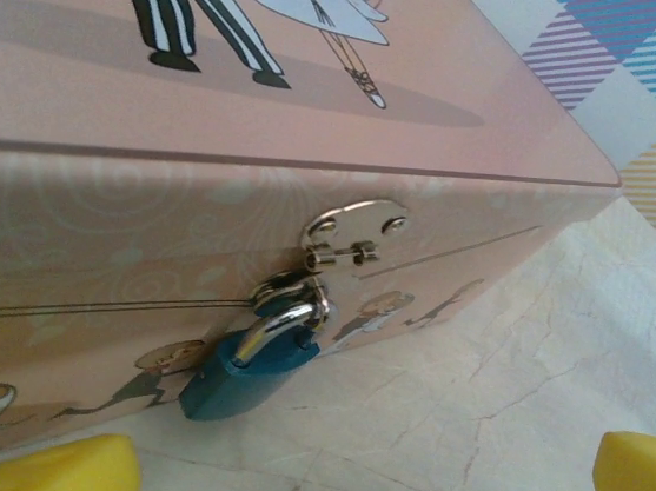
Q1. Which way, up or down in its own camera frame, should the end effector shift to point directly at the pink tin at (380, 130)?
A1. Up.

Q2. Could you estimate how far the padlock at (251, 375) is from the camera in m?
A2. 0.094 meters.

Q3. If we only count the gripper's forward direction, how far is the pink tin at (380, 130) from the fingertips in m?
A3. 0.016 meters.

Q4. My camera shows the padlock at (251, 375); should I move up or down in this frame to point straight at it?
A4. Up.

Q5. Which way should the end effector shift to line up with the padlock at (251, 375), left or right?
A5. Left.

